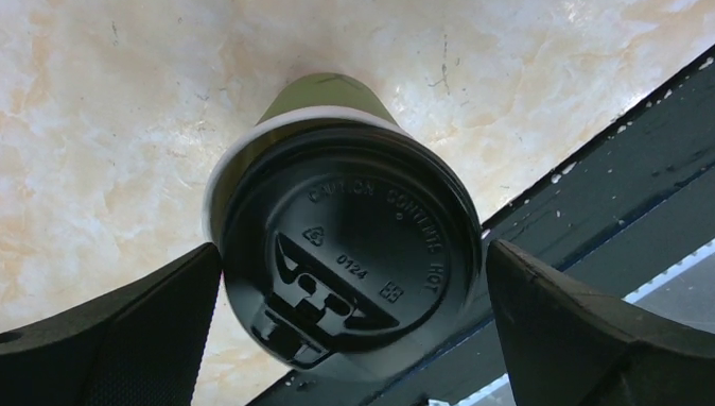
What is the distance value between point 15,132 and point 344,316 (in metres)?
0.227

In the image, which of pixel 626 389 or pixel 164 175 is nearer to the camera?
pixel 626 389

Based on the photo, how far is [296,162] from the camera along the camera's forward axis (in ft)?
0.422

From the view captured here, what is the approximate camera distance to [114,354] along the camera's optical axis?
0.272 ft

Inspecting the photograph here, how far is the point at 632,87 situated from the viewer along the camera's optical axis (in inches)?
10.21

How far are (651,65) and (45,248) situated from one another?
38.1cm

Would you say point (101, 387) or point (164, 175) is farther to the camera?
point (164, 175)

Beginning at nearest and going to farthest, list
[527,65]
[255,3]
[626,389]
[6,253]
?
1. [626,389]
2. [255,3]
3. [527,65]
4. [6,253]

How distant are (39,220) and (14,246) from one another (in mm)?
28

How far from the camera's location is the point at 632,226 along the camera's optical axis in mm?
301

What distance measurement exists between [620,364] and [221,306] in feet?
0.936

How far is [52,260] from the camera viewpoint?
11.56 inches

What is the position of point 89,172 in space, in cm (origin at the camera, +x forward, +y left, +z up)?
(26.5, 15.7, 1.8)

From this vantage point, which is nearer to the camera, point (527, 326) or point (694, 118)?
point (527, 326)

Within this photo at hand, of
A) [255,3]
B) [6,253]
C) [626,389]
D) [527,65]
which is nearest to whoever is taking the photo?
[626,389]

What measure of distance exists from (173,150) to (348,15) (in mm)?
124

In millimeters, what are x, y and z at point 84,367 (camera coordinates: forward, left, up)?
(74, 44, -27)

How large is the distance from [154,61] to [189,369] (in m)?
0.176

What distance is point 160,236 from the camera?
28.9 cm

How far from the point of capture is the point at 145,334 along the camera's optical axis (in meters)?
0.096

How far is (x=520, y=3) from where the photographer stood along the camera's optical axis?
0.233 metres

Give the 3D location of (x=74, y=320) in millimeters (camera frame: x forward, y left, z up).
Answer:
(84, 52, -22)

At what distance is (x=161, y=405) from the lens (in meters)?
0.103
